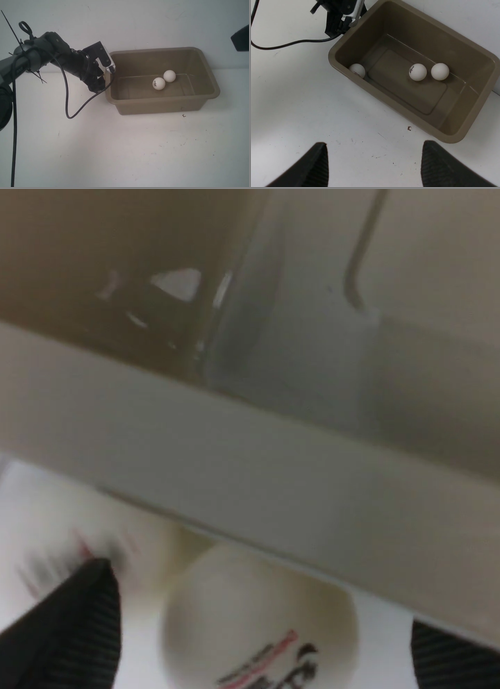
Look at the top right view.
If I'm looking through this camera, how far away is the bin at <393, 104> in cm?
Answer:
44.2
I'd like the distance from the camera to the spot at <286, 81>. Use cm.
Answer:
54.0
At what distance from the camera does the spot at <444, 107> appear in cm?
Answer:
54.9
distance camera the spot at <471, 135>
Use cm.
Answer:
52.8
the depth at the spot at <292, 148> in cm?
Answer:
47.6
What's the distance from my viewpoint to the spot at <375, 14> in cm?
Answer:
54.6
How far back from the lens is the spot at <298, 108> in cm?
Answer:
51.5
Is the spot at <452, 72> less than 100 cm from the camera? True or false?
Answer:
true
